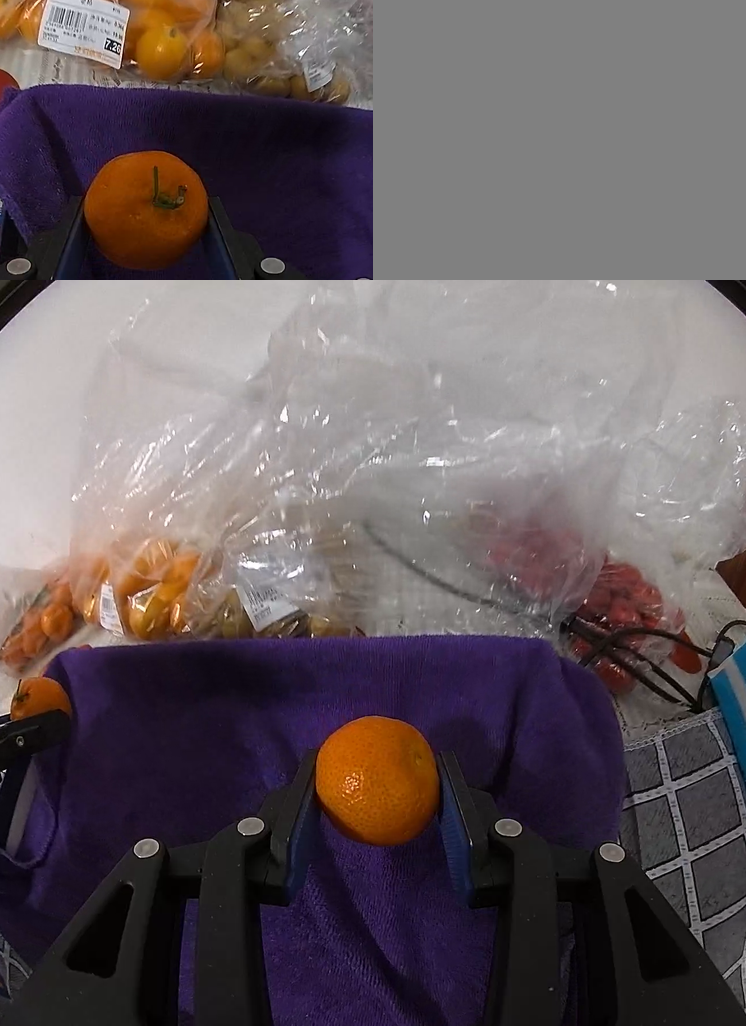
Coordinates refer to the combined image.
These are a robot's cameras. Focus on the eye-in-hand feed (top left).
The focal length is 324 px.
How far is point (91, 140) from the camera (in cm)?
15.0
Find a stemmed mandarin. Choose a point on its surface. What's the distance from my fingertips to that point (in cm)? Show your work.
Where the fingertips would meet: pixel (143, 207), depth ~ 13.1 cm
Stemmed mandarin: pixel (146, 217), depth ~ 9.5 cm
Ahead = object depth - fingertip depth = 9.5 - 13.1 = -3.6 cm
Right of the fingertips ~ 0.1 cm
Down from the fingertips ~ -0.7 cm
Straight-line distance = sqrt(ahead**2 + right**2 + down**2) = sqrt((-3.6)**2 + 0.1**2 + (-0.7)**2) = 3.7 cm
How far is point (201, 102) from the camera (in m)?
0.156
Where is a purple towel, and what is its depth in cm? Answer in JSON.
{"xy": [255, 157], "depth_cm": 17.3}
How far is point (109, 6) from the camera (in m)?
0.173
